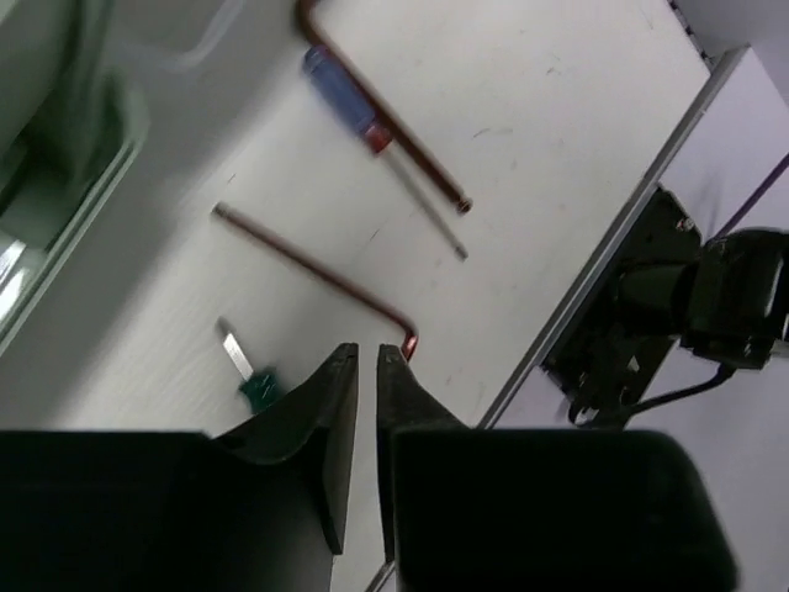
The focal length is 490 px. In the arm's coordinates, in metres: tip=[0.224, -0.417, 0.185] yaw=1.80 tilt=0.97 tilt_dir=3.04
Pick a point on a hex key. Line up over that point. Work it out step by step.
Hex key: pixel (242, 222)
Spot straight below the gripper: (264, 330)
Gap right in the image: about -0.015 m
Gap up in the image: about 0.065 m
Image right, in the arm's axes = (cos(yaw), sin(yaw)) = (cos(1.80), sin(1.80)) = (-0.227, 0.974)
Image up, in the arm's axes = (-sin(yaw), cos(yaw)) = (-0.974, -0.227)
Move = gap right * image right + gap up * image up = -0.015 * (-0.227, 0.974) + 0.065 * (-0.974, -0.227) = (-0.060, -0.029) m
Target = tip + move = (0.224, -0.417) + (-0.060, -0.029) = (0.164, -0.446) m
Length of the move = sqrt((-0.060)^2 + (-0.029)^2) = 0.067 m
Already lined up (within 0.02 m)? 0.067 >= 0.02, so no
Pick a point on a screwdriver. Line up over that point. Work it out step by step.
Screwdriver: pixel (329, 77)
Spot straight below the gripper: (264, 330)
Gap right in the image: about 0.036 m
Gap up in the image: about 0.160 m
Image right, in the arm's axes = (cos(yaw), sin(yaw)) = (cos(1.80), sin(1.80)) = (-0.227, 0.974)
Image up, in the arm's axes = (-sin(yaw), cos(yaw)) = (-0.974, -0.227)
Move = gap right * image right + gap up * image up = 0.036 * (-0.227, 0.974) + 0.160 * (-0.974, -0.227) = (-0.164, -0.001) m
Target = tip + move = (0.224, -0.417) + (-0.164, -0.001) = (0.060, -0.418) m
Length of the move = sqrt((-0.164)^2 + (-0.001)^2) = 0.164 m
Already lined up (within 0.02 m)? 0.164 >= 0.02, so no
